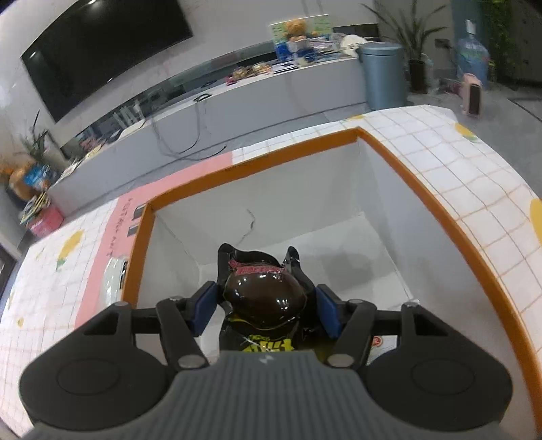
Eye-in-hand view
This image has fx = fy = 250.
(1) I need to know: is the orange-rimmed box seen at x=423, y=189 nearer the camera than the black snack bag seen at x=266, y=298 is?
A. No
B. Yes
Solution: A
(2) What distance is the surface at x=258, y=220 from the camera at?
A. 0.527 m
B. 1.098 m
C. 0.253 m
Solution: C
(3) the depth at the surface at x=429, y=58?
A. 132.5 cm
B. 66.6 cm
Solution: A
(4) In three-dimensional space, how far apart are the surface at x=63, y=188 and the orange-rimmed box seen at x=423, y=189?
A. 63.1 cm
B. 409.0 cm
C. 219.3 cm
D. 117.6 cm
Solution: C
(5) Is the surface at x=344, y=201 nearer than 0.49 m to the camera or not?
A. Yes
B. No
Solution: A
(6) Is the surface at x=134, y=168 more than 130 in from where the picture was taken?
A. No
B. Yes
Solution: A
